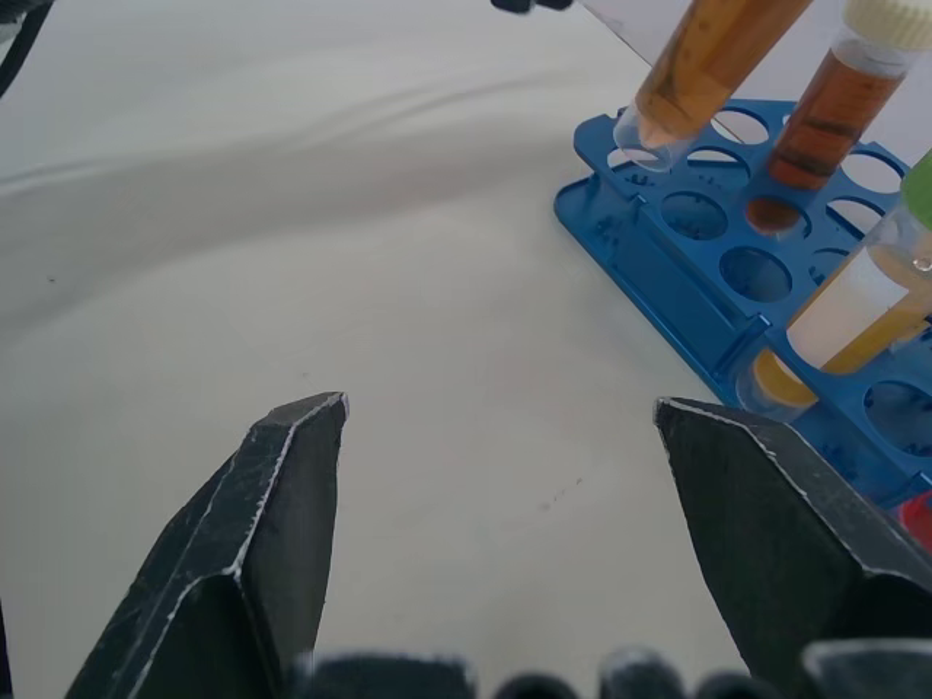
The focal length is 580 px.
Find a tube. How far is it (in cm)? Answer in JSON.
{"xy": [723, 37], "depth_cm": 19.7}
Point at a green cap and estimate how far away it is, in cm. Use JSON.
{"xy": [918, 190], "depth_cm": 14.6}
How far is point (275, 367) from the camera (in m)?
0.24
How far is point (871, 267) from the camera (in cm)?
16.6
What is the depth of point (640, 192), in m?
0.25
